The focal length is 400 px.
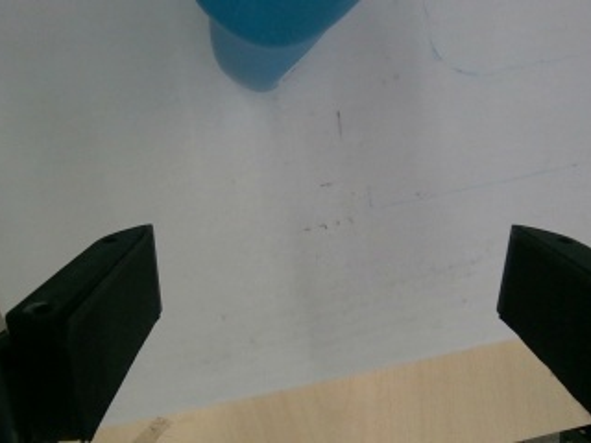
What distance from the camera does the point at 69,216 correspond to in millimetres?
246

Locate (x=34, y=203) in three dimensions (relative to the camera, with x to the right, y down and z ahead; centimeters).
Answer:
(-15.9, -1.1, 24.2)

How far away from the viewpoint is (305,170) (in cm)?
25.5

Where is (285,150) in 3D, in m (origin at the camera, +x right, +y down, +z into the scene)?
(-0.006, -0.044, 0.251)

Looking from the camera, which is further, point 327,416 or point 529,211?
point 327,416

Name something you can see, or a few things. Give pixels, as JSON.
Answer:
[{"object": "bottle", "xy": [265, 30]}]

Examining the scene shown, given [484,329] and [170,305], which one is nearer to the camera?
[170,305]

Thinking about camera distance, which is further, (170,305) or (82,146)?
(170,305)

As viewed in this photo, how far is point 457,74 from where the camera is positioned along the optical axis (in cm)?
25.1

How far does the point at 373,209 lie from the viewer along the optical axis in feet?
0.87

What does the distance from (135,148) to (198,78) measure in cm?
5.7

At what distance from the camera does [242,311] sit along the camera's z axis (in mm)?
272

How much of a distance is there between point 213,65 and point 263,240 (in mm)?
111

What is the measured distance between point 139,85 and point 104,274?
190 millimetres

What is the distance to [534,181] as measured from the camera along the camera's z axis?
0.27m

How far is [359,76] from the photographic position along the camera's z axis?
24.5 cm

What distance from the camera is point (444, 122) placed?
257mm

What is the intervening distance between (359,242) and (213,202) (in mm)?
99
